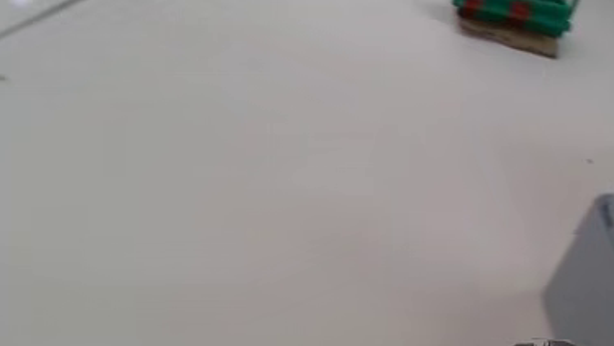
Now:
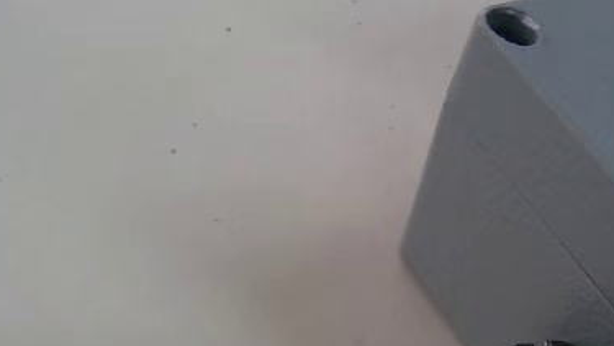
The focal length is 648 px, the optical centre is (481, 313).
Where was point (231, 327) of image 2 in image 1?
out of view
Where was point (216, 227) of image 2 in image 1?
[425, 321]
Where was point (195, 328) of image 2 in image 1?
out of view
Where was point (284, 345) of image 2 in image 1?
out of view
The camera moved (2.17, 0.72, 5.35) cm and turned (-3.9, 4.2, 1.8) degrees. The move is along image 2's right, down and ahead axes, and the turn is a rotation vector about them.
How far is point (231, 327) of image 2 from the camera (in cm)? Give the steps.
In image 1: out of view, so can't triangulate
Depth ≈ 11.3 cm
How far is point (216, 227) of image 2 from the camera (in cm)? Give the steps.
In image 1: (425, 321)
Lens distortion: small
With the camera's turn undone = (425, 321) rotated by (3.9, -4.2, -1.8) degrees = (376, 279)
Parallax in x = 376 - 216 = 160 px
Pixels from centre = 376 - 481 = -105 px
Depth = (focal length · move right - pixels from centre · move ahead) / parallax = (648 · 2.17 - (-105) · 5.35) / 160 = (1406.16 - (-561.75)) / 160 = 1967.91 / 160 = 12.3 cm
